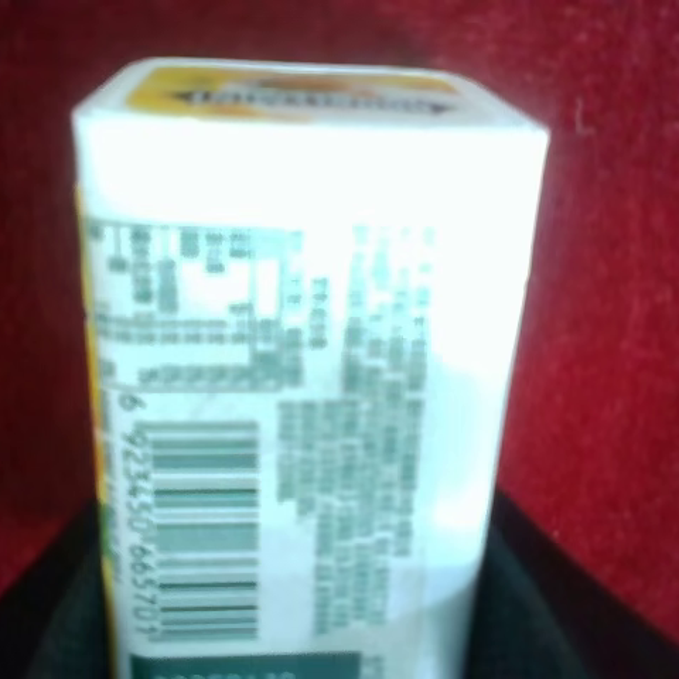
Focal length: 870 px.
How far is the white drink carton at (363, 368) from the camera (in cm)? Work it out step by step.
Actual size ≈ 4.2 cm
Edge pixels: (89, 368), (512, 368)
Apparent size = 512 − 89 = 423 px
Depth = focal length × actual size / apparent size = 870 × 4.2 / 423 = 8.6 cm
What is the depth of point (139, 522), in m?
0.09
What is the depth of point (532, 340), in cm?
13.1
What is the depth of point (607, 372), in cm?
13.4
